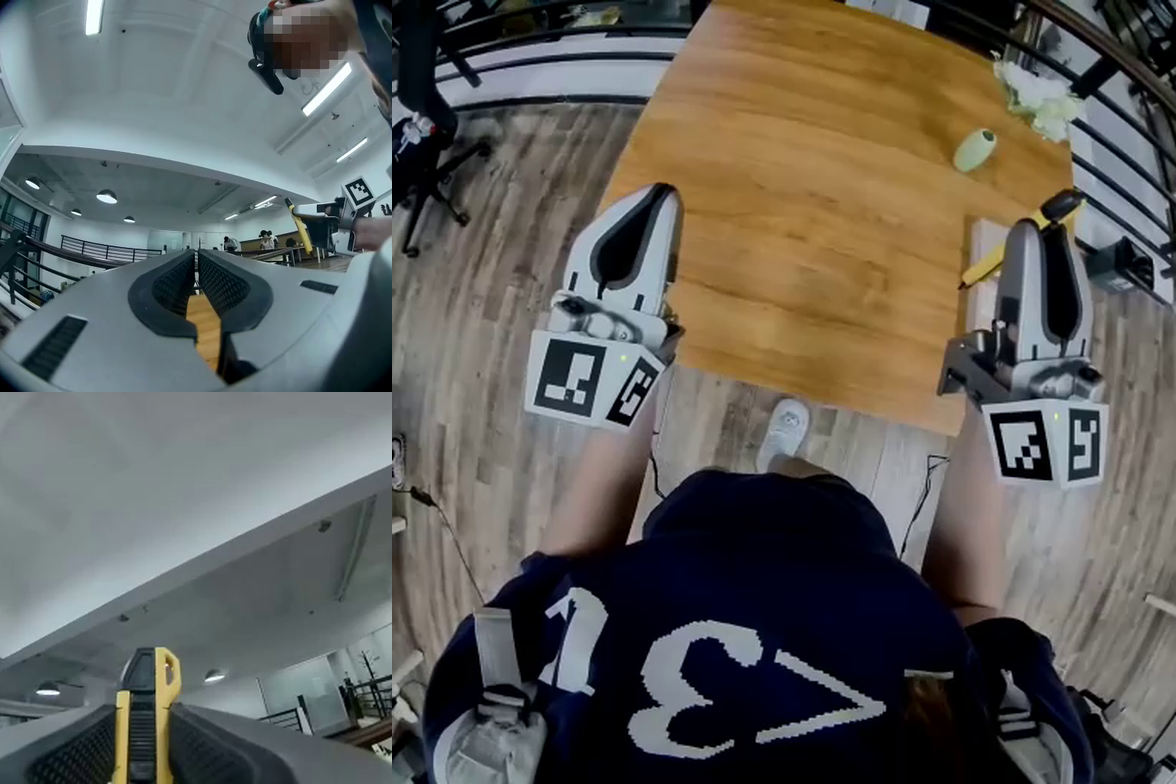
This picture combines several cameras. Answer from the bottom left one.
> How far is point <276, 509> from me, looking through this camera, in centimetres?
131.8
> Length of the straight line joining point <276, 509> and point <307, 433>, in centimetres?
88.7
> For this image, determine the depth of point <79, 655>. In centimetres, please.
518.7
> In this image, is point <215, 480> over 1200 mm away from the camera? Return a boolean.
True
